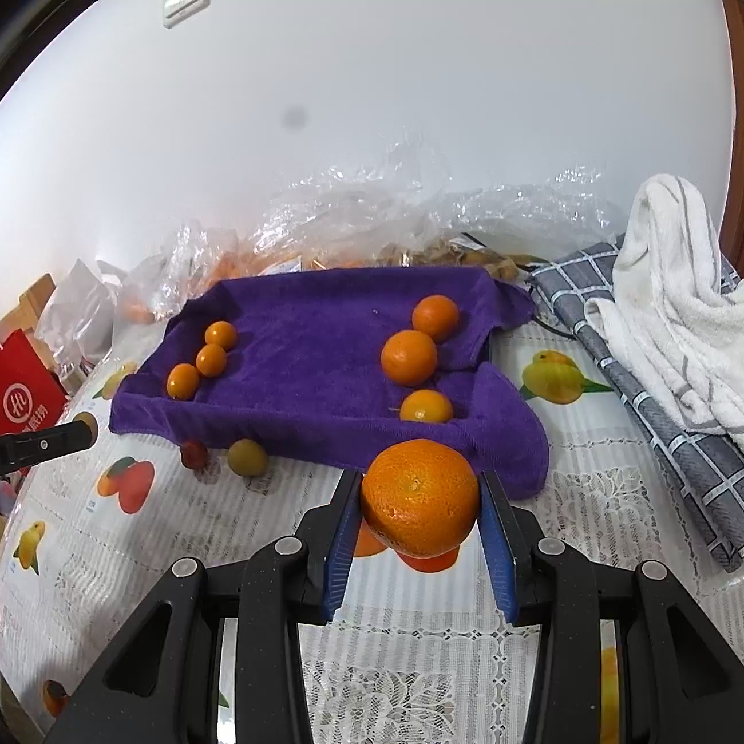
direction to move the mandarin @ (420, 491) to reach the purple towel @ (303, 386), left or right: left
The mandarin is the target; the vertical direction the white towel @ (700, 347) needs to travel in the image is down.
In the image, the white towel @ (700, 347) is, relative to the purple towel @ (303, 386), on the right.
Pushing the white towel @ (700, 347) to the mandarin moves it, in depth from the camera, closer
In terms of distance from the viewer, the purple towel @ (303, 386) is, compared with the white towel @ (700, 347), farther.
